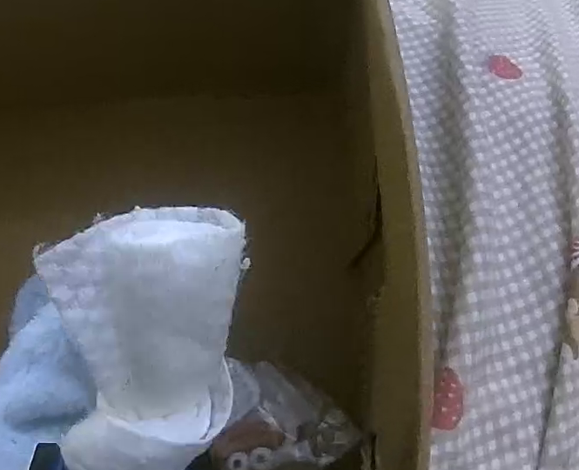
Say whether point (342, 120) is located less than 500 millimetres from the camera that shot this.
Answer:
Yes.
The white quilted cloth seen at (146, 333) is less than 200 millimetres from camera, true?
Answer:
Yes.
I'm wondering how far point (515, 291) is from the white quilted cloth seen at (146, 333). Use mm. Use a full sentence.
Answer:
A string stretched from the white quilted cloth seen at (146, 333) to point (515, 291) would measure 189 millimetres.
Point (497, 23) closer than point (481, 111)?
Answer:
No.
